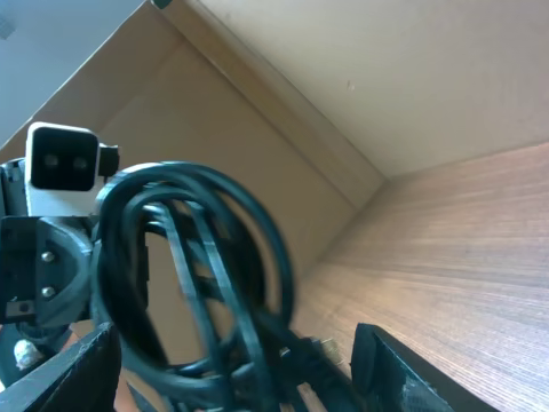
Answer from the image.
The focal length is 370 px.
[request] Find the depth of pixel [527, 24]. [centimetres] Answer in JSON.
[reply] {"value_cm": 44.8}
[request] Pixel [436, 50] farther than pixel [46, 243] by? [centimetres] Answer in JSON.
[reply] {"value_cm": 35.2}
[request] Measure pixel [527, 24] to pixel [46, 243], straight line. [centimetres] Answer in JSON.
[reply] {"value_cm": 53.9}
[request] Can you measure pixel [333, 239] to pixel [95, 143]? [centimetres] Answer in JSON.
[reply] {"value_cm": 74.7}
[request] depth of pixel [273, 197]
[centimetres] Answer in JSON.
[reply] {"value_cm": 90.8}
